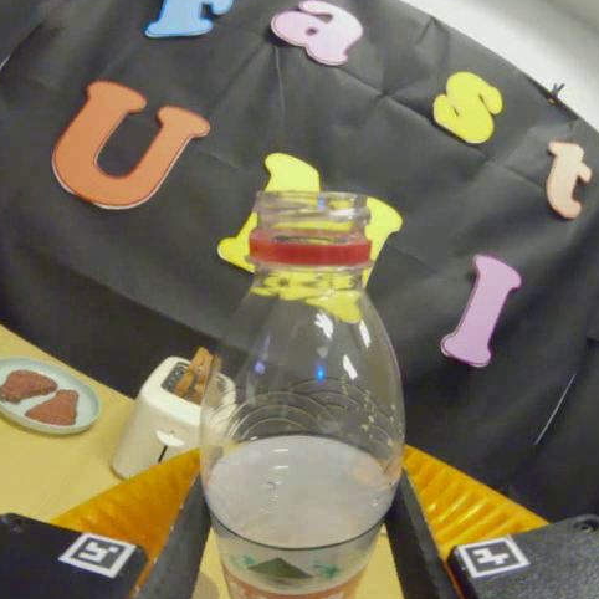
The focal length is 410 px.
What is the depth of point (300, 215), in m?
0.09
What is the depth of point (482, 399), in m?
0.95
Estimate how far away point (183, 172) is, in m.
0.80
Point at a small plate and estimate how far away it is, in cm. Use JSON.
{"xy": [4, 364], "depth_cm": 53.6}
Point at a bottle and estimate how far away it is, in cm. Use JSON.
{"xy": [302, 408], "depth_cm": 9.4}
